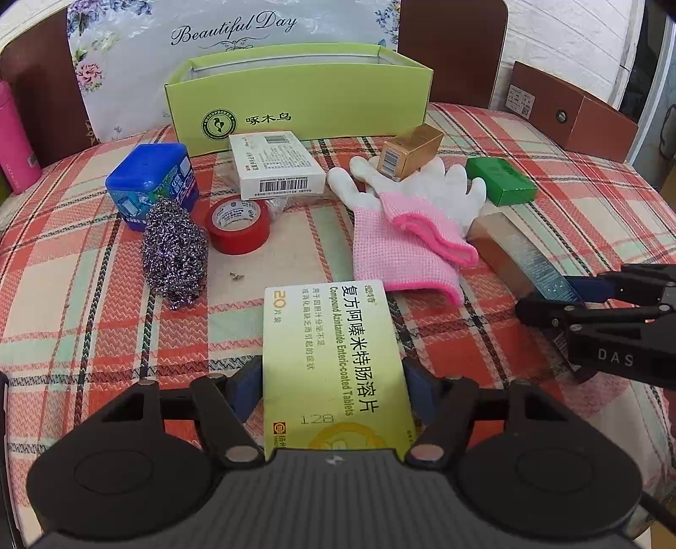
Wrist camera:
| nearer of the spot at pixel <184, 276> and the spot at pixel <541, 97> | the spot at pixel <184, 276> |
| the spot at pixel <380, 122> distance from lens | 31.6 centimeters |
| sensor-to-spot at pixel <199, 246> distance | 18.4 centimeters |
| the spot at pixel <579, 341> depth (from camera) | 12.3 centimeters |
